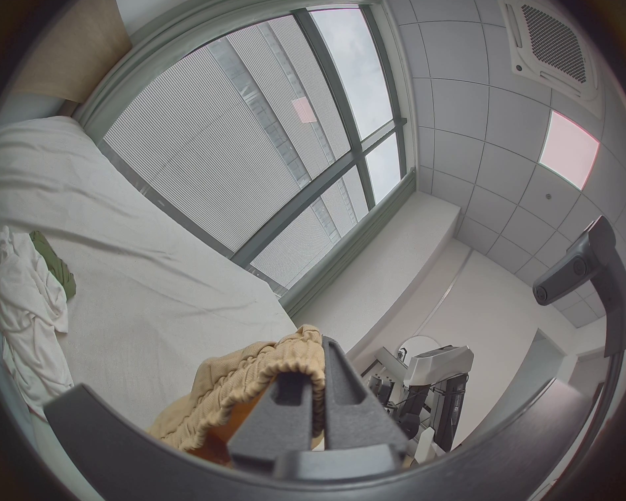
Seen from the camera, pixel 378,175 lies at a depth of 2.1 m.
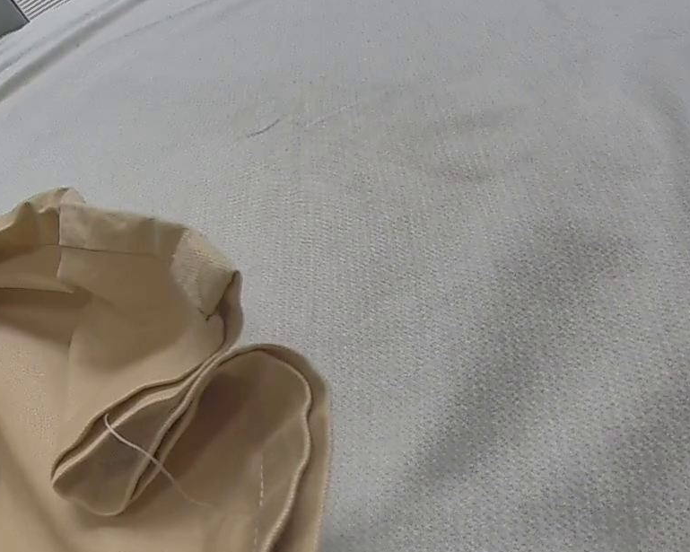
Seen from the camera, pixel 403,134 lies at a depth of 0.2 m.
